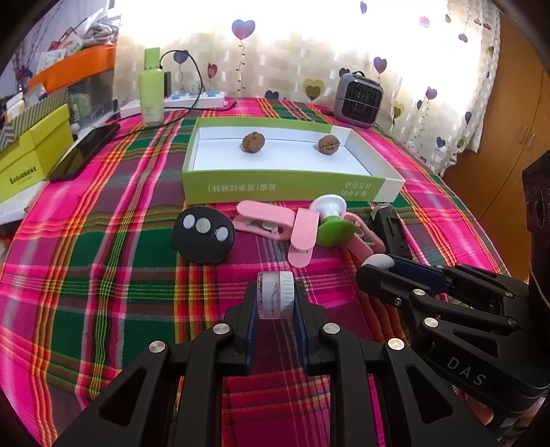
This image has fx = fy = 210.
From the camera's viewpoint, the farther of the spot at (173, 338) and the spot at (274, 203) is the spot at (274, 203).
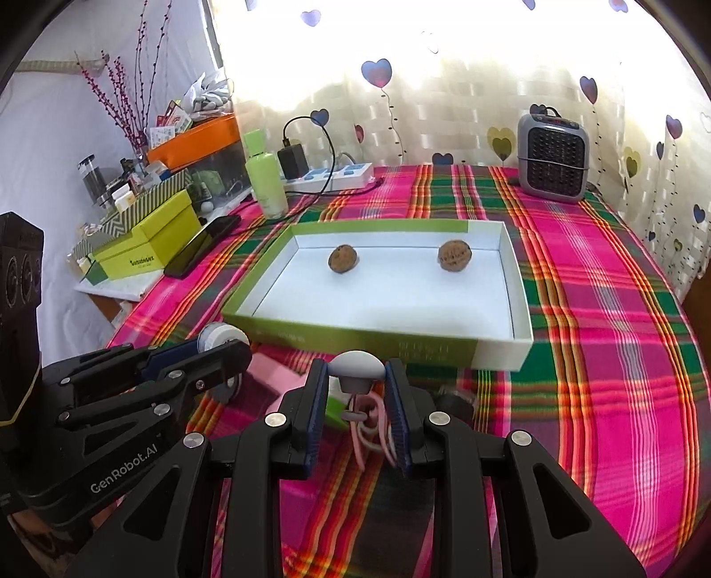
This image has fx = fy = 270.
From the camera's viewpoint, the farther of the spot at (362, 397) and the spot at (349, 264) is the spot at (349, 264).
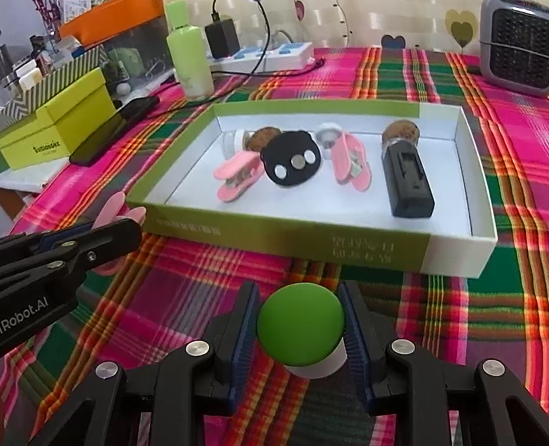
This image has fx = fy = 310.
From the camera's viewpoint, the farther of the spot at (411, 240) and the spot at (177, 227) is the spot at (177, 227).
